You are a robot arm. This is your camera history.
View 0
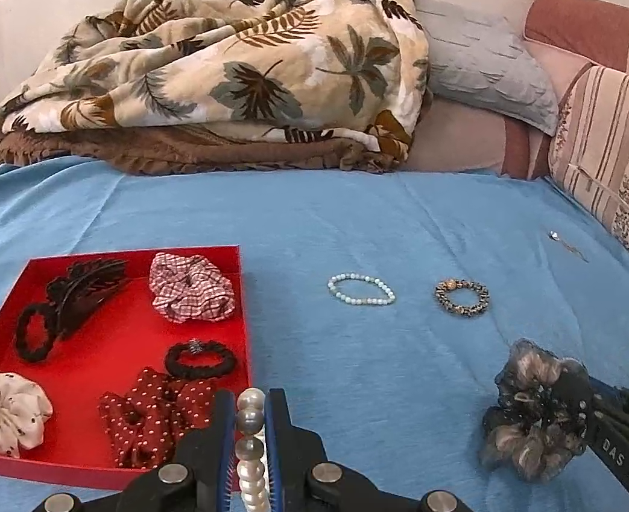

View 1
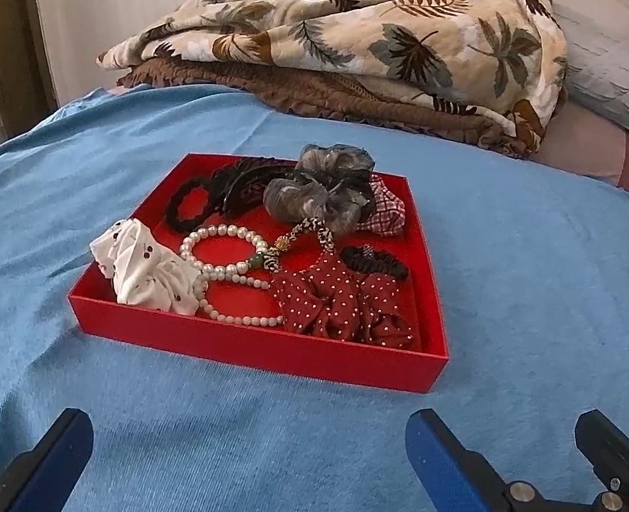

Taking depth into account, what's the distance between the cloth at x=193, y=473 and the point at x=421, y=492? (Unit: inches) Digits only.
4.8
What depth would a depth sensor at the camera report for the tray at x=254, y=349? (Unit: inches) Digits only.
8.1
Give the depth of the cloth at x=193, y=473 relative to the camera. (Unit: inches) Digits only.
6.3
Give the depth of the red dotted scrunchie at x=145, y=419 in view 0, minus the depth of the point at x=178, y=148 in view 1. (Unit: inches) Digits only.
-11.1
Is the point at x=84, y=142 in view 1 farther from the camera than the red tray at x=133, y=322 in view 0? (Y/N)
Y.
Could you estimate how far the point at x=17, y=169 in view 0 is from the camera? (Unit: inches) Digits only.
19.7
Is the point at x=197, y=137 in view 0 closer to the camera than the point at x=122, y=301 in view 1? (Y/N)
N.
